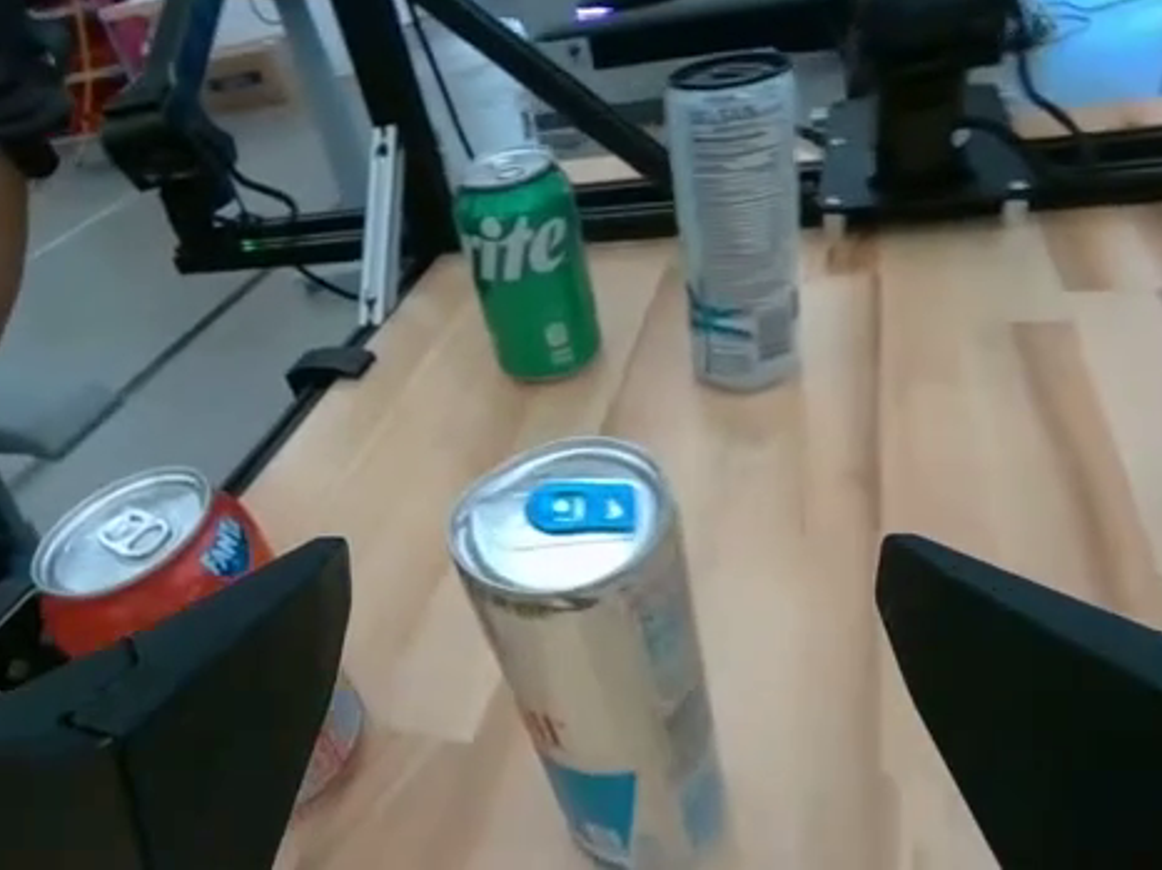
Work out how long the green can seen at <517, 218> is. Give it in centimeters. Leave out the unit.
12.6
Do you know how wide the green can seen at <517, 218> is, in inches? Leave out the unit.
2.4
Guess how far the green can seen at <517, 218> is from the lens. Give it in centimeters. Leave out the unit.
41.3
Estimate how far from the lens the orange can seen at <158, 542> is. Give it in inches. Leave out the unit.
9.2
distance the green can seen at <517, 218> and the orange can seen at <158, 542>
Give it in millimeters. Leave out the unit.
247
